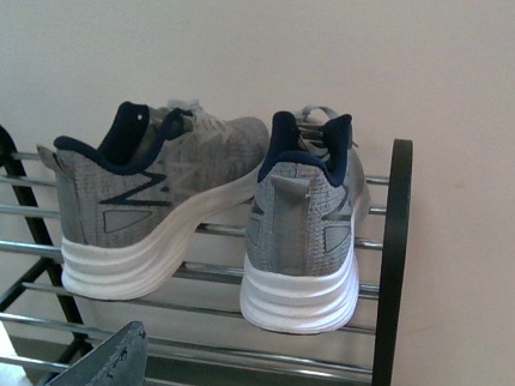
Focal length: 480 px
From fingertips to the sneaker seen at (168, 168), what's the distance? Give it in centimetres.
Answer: 27.5 cm.
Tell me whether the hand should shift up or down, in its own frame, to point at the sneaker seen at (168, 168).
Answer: Down.
